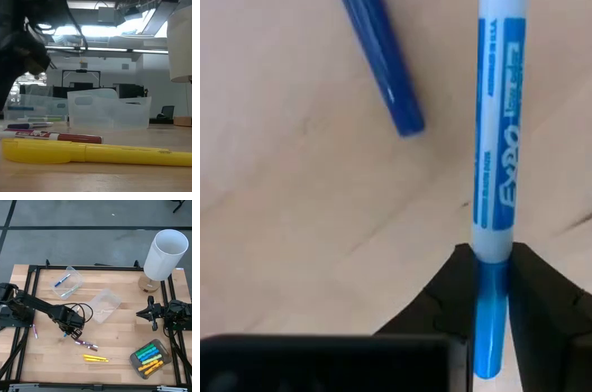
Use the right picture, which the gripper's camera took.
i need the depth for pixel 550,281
0.074 metres.
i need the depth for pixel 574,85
0.119 metres.
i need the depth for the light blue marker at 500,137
0.082 metres.
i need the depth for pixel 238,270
0.157 metres.
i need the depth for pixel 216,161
0.138 metres.
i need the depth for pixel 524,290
0.072 metres.
